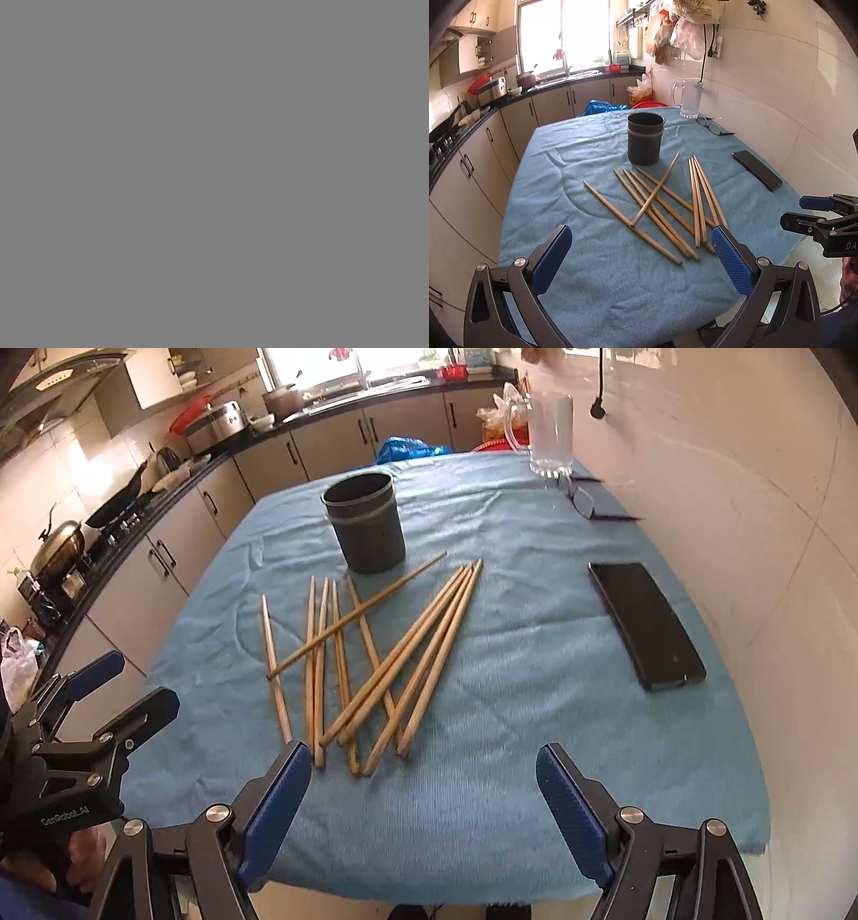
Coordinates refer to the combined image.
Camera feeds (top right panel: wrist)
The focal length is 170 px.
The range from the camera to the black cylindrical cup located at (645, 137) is 32.2 cm.
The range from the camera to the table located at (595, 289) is 17.3 cm.
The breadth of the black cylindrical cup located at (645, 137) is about 7.1 cm.
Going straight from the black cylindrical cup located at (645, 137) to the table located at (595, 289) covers 27.8 cm.
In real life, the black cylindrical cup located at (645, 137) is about 12.6 cm long.
